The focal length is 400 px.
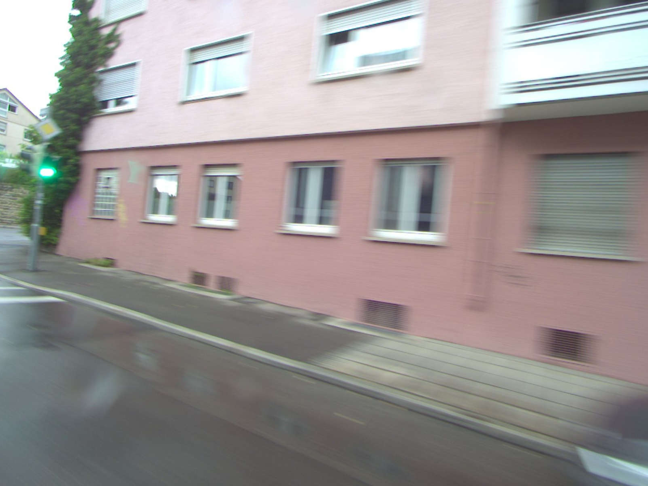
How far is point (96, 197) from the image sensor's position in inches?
506

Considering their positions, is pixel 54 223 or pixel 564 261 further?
pixel 54 223

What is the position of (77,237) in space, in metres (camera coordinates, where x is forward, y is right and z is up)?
(13.08, -8.04, 0.16)

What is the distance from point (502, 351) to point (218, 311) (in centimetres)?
508

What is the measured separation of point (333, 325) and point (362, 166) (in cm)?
306

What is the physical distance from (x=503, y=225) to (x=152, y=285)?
796cm

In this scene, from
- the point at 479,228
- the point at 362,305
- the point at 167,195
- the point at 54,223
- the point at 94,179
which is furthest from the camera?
the point at 54,223

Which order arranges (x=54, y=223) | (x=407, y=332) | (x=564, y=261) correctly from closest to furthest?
(x=564, y=261) < (x=407, y=332) < (x=54, y=223)

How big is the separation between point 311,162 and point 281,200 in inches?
41.8

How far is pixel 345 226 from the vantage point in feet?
26.7

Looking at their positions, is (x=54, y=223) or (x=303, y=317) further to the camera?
(x=54, y=223)

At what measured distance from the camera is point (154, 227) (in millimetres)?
11167

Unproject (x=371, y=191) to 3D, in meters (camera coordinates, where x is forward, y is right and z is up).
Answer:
(7.88, 0.94, 0.98)

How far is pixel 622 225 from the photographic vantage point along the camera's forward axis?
5.91 meters

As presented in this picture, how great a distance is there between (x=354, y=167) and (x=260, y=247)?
2.84m

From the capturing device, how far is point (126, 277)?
10.7 m

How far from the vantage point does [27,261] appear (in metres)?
12.1

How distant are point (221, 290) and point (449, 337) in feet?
18.4

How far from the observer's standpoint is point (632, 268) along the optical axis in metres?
5.74

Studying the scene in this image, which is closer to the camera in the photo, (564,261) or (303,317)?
(564,261)

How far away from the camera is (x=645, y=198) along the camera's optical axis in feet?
18.7

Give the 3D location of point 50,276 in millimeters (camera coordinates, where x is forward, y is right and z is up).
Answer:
(10062, -6870, -815)

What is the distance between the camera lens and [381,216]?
7.91 metres
